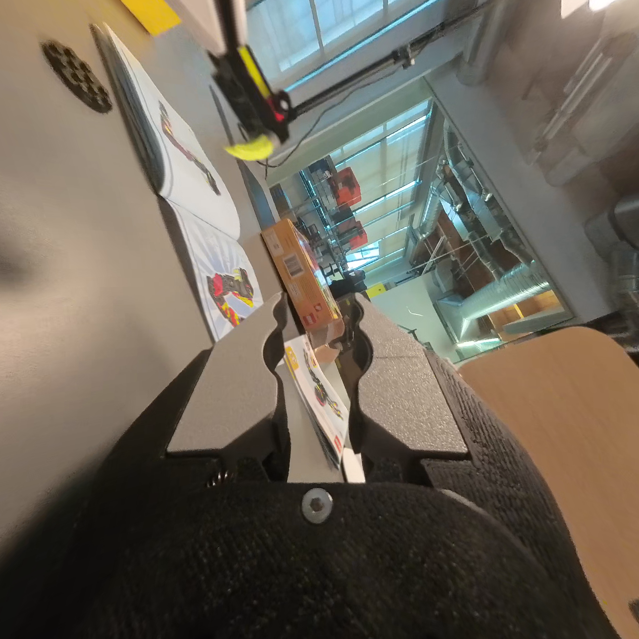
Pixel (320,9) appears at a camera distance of 93 inches.
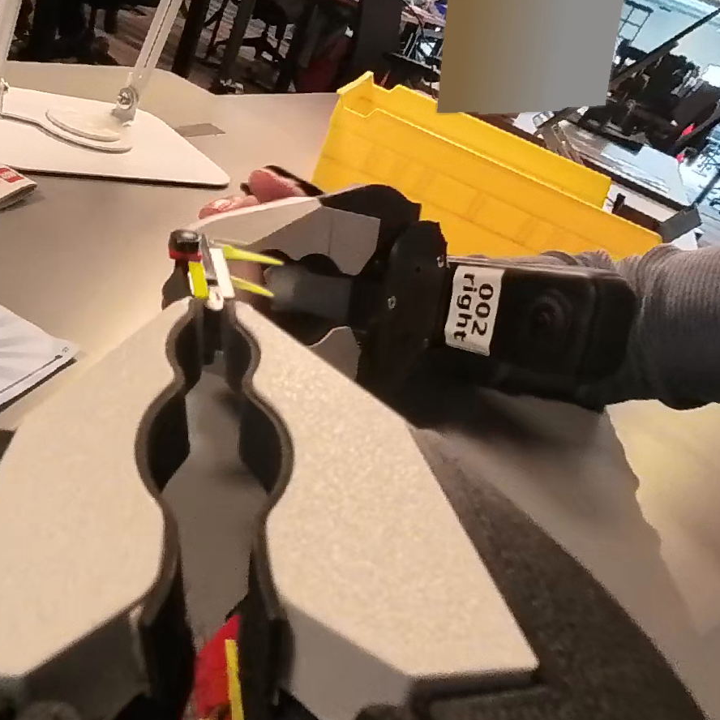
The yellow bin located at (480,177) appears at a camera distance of 22 inches.
